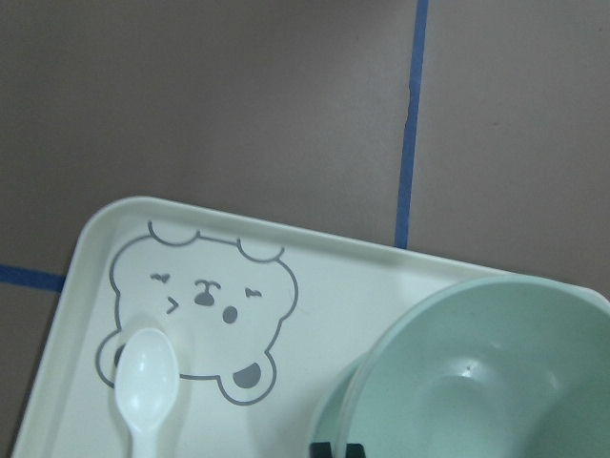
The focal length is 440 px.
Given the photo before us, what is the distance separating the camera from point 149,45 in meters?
0.300

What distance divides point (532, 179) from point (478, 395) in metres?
0.209

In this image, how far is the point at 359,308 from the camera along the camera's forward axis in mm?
291

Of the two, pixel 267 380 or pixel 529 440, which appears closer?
pixel 529 440

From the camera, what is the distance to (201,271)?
27.2 centimetres

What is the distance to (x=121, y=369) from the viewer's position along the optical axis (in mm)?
243

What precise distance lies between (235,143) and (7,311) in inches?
6.54

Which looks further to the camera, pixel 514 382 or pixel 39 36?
pixel 39 36

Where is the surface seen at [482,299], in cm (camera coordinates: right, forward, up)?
(7.7, 19.3, -2.9)

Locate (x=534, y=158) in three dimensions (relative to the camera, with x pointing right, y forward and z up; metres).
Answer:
(0.186, 0.361, 0.059)

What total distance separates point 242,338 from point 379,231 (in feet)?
0.388

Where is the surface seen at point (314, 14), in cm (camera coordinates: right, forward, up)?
(0.7, 34.3, 16.8)

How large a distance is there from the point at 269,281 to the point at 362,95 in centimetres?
15.9

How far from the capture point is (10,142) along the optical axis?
0.861 ft

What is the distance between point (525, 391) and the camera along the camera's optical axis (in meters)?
0.211

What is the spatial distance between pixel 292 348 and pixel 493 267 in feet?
0.532

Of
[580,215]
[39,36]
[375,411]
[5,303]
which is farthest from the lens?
[580,215]

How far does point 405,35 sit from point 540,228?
0.615 feet

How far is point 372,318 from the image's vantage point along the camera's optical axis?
29.2 cm

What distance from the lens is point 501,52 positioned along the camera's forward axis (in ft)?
1.246

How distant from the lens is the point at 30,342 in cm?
24.3

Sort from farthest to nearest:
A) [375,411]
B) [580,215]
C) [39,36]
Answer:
[580,215]
[39,36]
[375,411]
